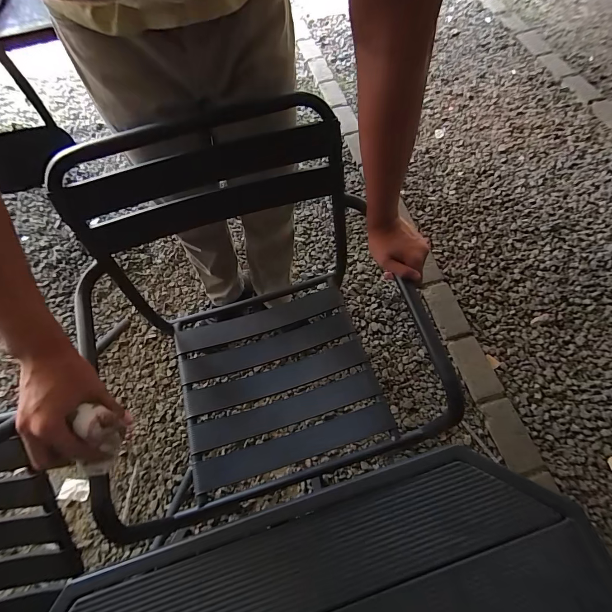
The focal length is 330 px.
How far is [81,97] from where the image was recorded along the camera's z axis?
181.4cm

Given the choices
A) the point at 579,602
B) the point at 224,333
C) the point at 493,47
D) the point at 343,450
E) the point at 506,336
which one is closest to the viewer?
the point at 579,602

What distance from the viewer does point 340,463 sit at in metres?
1.047

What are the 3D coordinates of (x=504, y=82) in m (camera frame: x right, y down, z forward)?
(1.106, -1.247, 1.828)

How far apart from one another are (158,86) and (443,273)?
113.5cm

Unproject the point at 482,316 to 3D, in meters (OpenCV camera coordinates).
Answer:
(0.662, 0.040, 1.235)

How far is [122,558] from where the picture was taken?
948mm

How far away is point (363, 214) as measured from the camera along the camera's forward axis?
1366mm

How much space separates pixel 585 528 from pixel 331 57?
7.697ft

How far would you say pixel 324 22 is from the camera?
206.5 cm

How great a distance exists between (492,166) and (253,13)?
1447 millimetres

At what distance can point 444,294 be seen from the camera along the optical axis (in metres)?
1.278

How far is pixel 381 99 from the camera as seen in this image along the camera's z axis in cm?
38.3

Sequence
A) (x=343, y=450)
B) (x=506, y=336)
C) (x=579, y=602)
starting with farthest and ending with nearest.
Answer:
(x=506, y=336)
(x=343, y=450)
(x=579, y=602)

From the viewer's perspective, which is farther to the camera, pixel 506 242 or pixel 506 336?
pixel 506 242

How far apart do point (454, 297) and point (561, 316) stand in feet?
1.301

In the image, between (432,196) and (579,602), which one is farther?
(432,196)

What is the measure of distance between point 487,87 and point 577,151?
1.946ft

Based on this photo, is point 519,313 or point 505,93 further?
point 505,93

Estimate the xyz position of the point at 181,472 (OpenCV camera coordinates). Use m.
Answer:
(-0.386, 0.513, 1.014)

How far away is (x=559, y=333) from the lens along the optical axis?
121.0 cm

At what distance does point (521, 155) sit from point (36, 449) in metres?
2.016

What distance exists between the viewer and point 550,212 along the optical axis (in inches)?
56.04
